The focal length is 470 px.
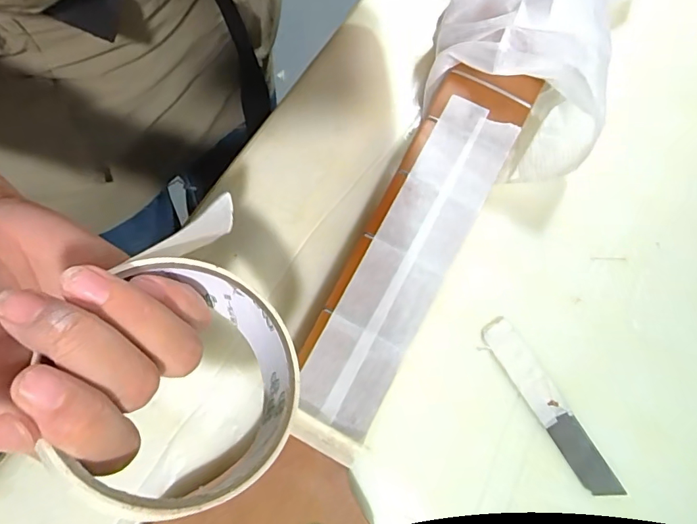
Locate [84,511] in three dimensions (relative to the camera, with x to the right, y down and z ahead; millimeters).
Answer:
(-127, 120, 224)

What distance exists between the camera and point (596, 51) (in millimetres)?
256

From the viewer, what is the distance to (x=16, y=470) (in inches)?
8.90

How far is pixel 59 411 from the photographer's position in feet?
0.41

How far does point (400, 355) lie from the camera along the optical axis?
8.96 inches

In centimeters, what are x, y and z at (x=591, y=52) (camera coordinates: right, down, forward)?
(13.3, -11.4, 25.4)

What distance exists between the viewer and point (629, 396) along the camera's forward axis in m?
0.26

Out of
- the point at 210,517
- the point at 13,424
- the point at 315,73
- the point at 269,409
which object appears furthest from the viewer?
the point at 315,73

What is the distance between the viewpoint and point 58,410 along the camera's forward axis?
0.407ft

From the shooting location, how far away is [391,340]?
0.753 ft

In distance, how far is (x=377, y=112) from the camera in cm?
30.9

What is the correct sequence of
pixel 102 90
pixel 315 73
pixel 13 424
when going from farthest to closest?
1. pixel 102 90
2. pixel 315 73
3. pixel 13 424

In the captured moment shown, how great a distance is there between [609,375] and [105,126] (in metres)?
0.43

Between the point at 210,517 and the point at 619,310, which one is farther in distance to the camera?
the point at 619,310

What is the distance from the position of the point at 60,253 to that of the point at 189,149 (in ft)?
1.19

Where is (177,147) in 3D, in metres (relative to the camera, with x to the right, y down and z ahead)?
(-0.182, -0.121, 0.495)

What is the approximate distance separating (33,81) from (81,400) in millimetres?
331

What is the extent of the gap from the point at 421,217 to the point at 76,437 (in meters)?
0.18

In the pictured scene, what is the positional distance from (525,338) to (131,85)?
1.242 feet

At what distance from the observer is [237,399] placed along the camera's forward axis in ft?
0.79

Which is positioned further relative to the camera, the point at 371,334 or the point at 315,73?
the point at 315,73

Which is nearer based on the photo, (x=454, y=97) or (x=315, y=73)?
(x=454, y=97)

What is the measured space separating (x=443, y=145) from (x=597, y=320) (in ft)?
0.44
